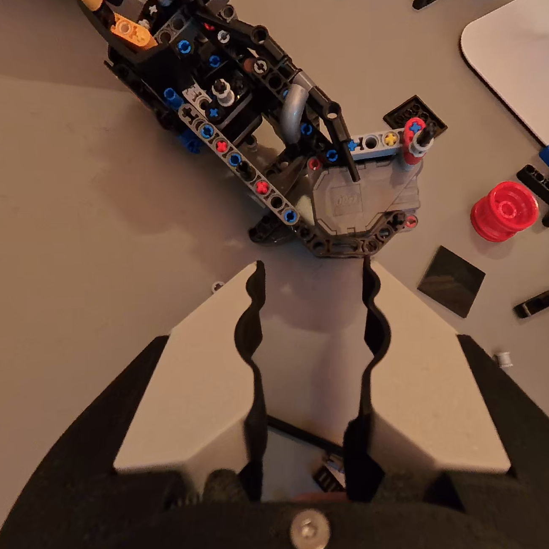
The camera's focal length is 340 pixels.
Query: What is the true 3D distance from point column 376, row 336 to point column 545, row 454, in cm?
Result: Around 5.1 cm
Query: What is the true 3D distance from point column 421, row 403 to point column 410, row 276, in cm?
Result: Around 13.4 cm
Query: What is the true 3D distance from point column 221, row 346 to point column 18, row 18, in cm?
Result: Around 25.4 cm
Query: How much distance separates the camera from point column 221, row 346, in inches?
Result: Around 3.5 in
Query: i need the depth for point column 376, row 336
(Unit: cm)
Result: Around 10.1 cm
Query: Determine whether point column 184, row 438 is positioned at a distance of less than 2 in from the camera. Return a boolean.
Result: False
